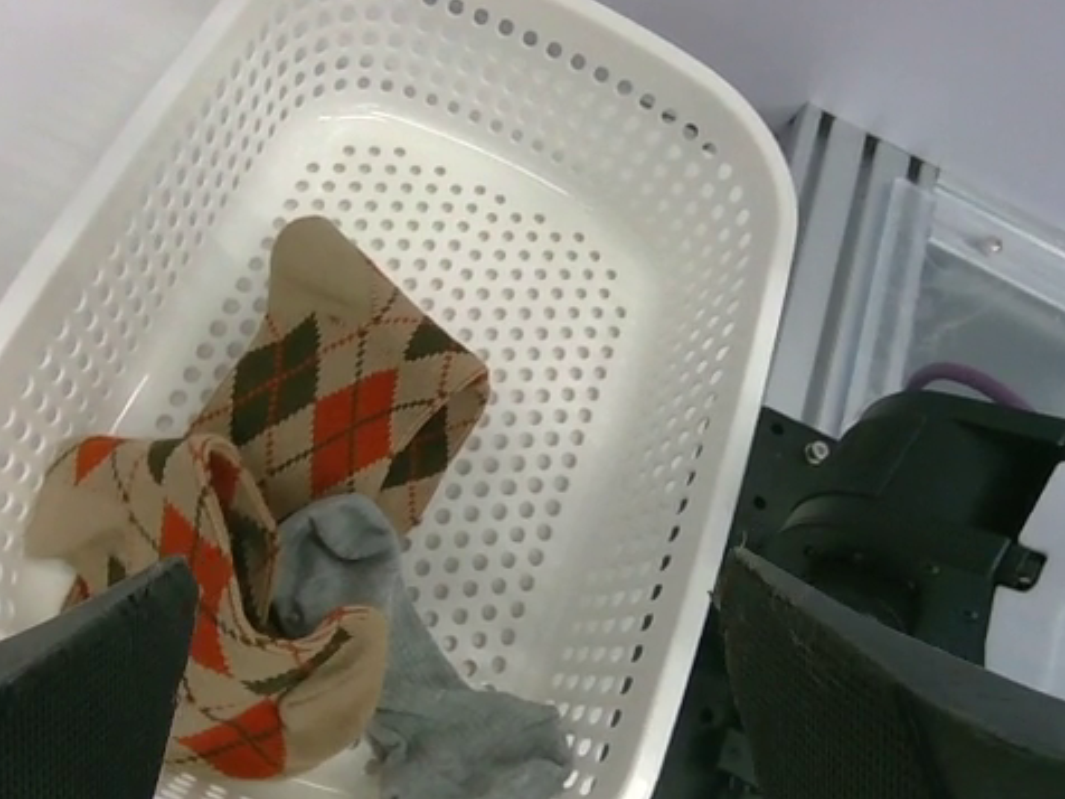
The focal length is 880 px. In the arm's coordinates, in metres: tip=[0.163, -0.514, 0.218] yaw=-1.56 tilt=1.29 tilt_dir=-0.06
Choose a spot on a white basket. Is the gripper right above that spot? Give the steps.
White basket: at (717, 135)
Where the gripper would land: (346, 702)
Error right in the picture ≈ 0.145 m
Error up in the picture ≈ 0.236 m
Picture right, in the arm's axes = (cos(yaw), sin(yaw)) = (cos(-1.56), sin(-1.56)) = (0.011, -1.000)
Picture up, in the arm's axes = (-sin(yaw), cos(yaw)) = (1.000, 0.011)
Move = error right × picture right + error up × picture up = 0.145 × (0.011, -1.000) + 0.236 × (1.000, 0.011) = (0.238, -0.142) m
Target = tip + move = (0.163, -0.514) + (0.238, -0.142) = (0.401, -0.656) m
Distance to move = √(0.238² + (-0.142)²) = 0.277 m
Lined up (within 0.02 m)? 0.277 ≥ 0.02, so no
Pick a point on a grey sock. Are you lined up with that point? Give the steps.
Grey sock: at (437, 717)
Where the gripper would land: (346, 702)
Error right in the picture ≈ 0.034 m
Error up in the picture ≈ -0.001 m
Picture right, in the arm's axes = (cos(yaw), sin(yaw)) = (cos(-1.56), sin(-1.56)) = (0.011, -1.000)
Picture up, in the arm's axes = (-sin(yaw), cos(yaw)) = (1.000, 0.011)
Move = error right × picture right + error up × picture up = 0.034 × (0.011, -1.000) + (-0.001) × (1.000, 0.011) = (-0.001, -0.034) m
Target = tip + move = (0.163, -0.514) + (-0.001, -0.034) = (0.162, -0.548) m
Distance to move = √((-0.001)² + (-0.034)²) = 0.034 m
Lined up (within 0.02 m)? 0.034 ≥ 0.02, so no
